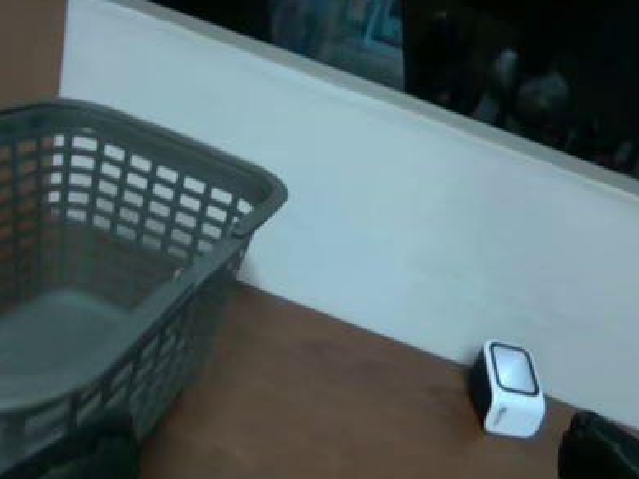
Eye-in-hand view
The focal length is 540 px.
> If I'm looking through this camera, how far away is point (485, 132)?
0.764 metres
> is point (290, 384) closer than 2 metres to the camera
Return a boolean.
True
